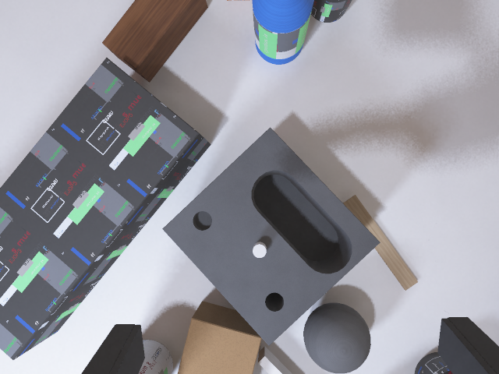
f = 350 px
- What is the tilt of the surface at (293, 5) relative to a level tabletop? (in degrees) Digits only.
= 62
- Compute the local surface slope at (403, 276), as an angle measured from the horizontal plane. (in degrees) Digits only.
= 1
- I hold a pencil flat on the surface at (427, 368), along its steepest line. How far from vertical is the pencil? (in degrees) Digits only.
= 4
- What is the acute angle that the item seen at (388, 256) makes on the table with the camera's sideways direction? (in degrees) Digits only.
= 55
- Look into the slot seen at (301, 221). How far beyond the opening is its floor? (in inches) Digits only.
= 2
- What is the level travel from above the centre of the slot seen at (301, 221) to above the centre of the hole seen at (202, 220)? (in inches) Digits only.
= 3
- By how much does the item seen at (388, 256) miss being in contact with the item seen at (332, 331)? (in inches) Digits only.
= 2
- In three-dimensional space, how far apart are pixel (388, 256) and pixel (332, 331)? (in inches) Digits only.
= 4
